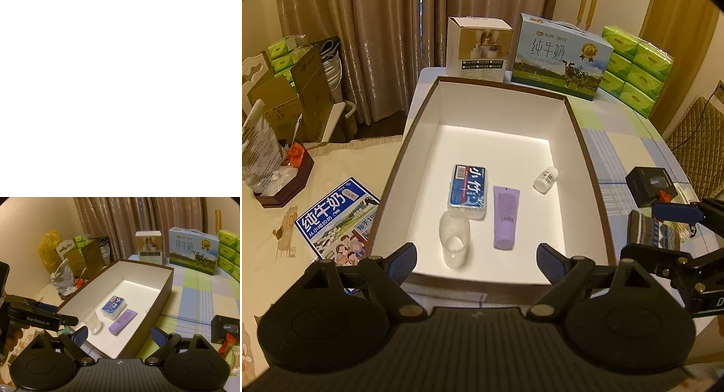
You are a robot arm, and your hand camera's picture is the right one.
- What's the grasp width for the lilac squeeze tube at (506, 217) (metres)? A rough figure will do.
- 0.03m
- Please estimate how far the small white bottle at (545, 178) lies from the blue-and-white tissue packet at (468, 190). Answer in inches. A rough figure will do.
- 5in
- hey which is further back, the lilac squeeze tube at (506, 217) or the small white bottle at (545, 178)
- the small white bottle
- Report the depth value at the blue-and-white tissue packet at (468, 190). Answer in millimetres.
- 330mm
